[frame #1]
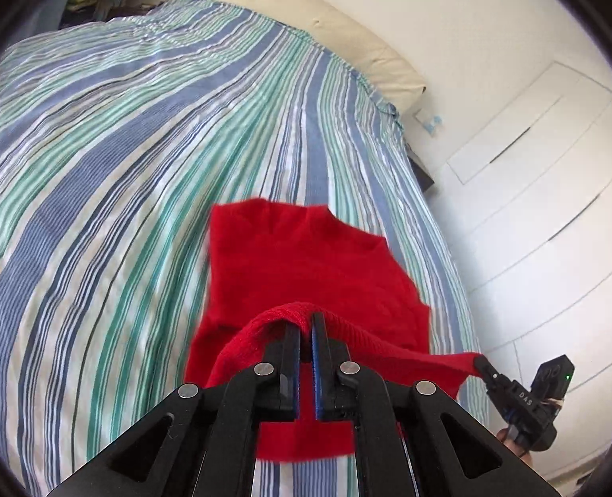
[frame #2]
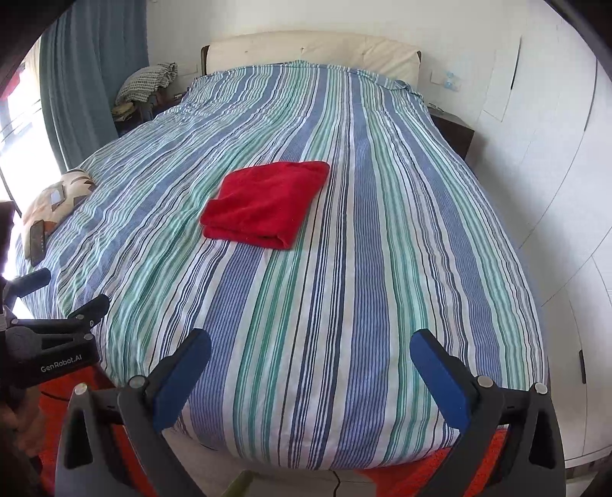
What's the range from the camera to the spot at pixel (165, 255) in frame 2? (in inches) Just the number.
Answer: 15.3
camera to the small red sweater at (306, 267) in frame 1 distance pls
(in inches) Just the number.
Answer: 12.0
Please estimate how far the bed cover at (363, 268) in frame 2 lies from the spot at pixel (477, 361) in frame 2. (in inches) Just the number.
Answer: 9.7
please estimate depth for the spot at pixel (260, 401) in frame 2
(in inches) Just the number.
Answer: 10.0
